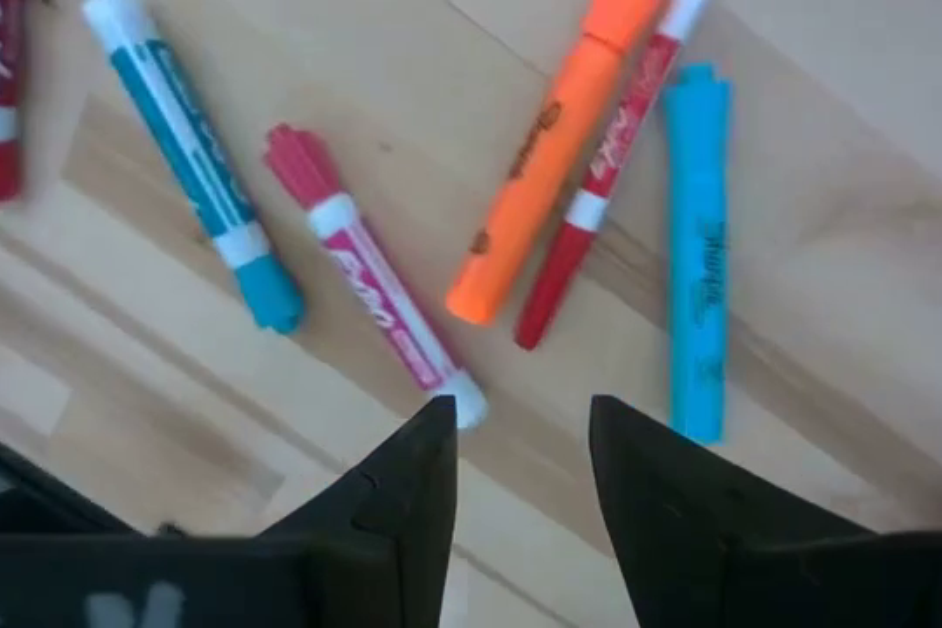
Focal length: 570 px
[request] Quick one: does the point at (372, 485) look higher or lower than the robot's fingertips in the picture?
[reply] Lower.
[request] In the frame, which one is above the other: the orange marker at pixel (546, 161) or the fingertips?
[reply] The orange marker at pixel (546, 161).
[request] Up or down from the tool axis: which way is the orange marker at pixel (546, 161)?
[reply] up
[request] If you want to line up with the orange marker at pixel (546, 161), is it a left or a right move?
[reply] right
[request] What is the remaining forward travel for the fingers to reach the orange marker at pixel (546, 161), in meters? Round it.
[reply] 0.08
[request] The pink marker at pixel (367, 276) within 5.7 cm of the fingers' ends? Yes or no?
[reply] No.
